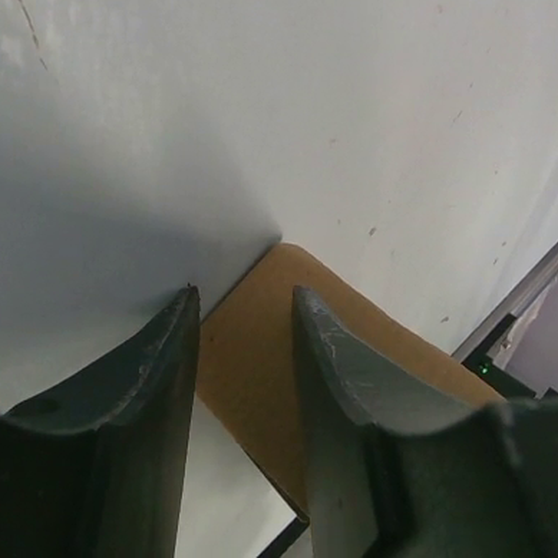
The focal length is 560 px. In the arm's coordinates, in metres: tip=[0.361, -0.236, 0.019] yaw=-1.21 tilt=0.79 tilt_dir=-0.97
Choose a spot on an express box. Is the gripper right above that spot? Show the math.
Express box: pixel (250, 386)
Spot straight below the gripper: (210, 262)
Gap right in the image ~ -0.010 m, after correcting for the viewing angle (in raw pixels, the point is right of the landing spot)
Gap up in the image ~ -0.022 m
Image right, in the arm's axes = (cos(yaw), sin(yaw)) = (cos(-1.21), sin(-1.21)) = (0.353, -0.936)
Image up, in the arm's axes = (-sin(yaw), cos(yaw)) = (0.936, 0.353)
Move = gap right * image right + gap up * image up = -0.010 * (0.353, -0.936) + (-0.022) * (0.936, 0.353) = (-0.024, 0.002) m
New position = tip + move = (0.361, -0.236) + (-0.024, 0.002) = (0.337, -0.234) m
Length of the move = sqrt((-0.024)**2 + 0.002**2) = 0.024 m
Lined up (within 0.02 m)? 0.024 >= 0.02, so no
